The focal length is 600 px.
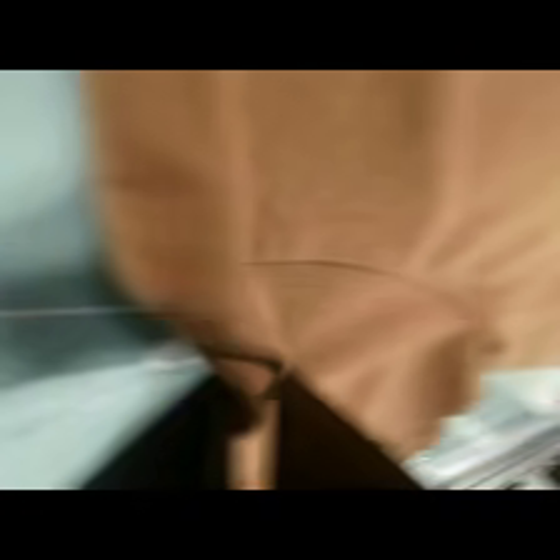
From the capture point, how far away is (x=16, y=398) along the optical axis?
137 mm

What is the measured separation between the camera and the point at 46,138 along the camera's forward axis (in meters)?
0.104

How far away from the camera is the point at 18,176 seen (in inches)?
4.13

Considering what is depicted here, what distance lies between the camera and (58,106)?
0.101m

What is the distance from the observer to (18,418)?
142 millimetres

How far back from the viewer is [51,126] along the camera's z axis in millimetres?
103

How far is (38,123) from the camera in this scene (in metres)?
0.101
